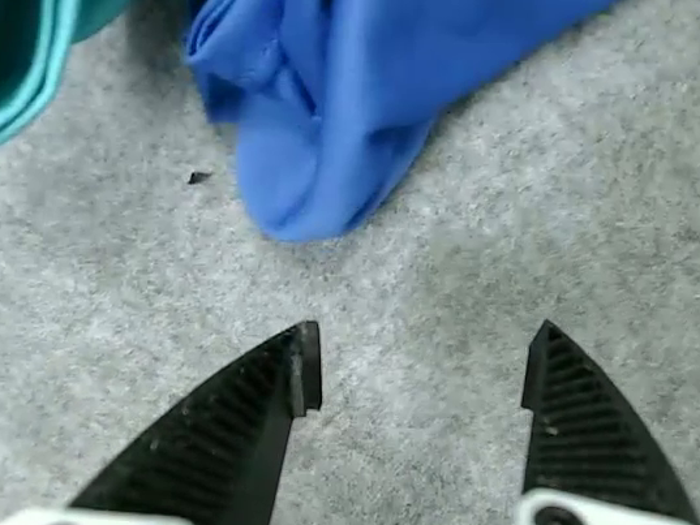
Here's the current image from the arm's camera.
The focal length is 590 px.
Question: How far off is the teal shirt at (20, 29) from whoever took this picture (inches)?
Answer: ~4.0 in

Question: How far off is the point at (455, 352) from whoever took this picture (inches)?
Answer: ~7.3 in

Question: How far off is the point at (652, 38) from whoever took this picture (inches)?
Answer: ~6.5 in

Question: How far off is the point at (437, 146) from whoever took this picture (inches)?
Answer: ~6.7 in

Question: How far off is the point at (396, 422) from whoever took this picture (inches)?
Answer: ~7.5 in

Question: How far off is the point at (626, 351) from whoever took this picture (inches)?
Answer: ~7.4 in

